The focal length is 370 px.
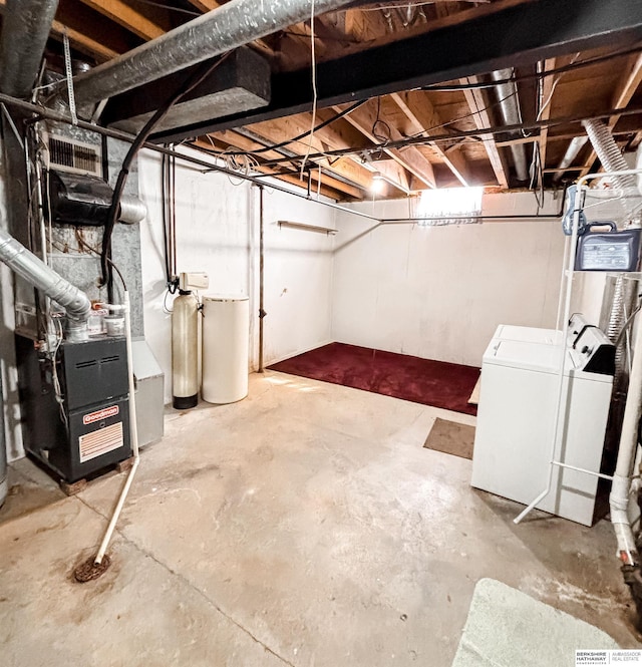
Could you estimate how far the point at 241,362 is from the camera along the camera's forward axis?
3.51m

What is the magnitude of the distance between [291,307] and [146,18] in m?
3.69

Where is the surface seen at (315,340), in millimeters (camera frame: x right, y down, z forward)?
(-89, 113, 5867)

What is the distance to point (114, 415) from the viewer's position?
226 centimetres

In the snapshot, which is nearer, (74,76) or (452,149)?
(74,76)

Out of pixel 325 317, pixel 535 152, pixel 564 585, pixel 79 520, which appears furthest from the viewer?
pixel 325 317

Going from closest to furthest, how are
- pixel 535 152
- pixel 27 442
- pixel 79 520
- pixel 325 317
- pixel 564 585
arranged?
pixel 564 585
pixel 79 520
pixel 27 442
pixel 535 152
pixel 325 317

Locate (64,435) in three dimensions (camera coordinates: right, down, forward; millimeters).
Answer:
(-1467, 586, 2090)

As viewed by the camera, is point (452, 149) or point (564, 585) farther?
point (452, 149)

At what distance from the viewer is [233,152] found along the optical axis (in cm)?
304

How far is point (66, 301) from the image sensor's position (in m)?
1.89

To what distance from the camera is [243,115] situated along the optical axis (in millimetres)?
2035

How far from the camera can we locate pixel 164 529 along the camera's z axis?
189cm

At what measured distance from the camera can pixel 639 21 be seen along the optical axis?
45.6 inches

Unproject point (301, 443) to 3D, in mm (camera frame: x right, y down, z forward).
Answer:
(-152, 858, 2838)

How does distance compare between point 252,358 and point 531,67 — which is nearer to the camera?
point 531,67

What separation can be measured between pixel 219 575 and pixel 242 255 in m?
3.19

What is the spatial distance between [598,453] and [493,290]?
338 cm

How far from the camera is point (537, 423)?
81.1 inches

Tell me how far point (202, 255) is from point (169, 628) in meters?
3.01

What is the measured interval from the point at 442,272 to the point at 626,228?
338cm

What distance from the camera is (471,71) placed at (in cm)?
145

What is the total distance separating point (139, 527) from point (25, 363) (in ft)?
4.24
